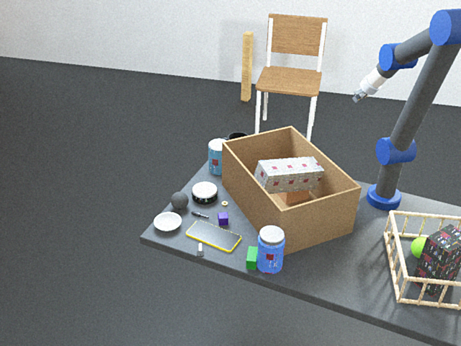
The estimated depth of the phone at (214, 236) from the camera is 137cm.
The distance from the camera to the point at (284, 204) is 151cm.
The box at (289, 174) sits 137cm from the camera.
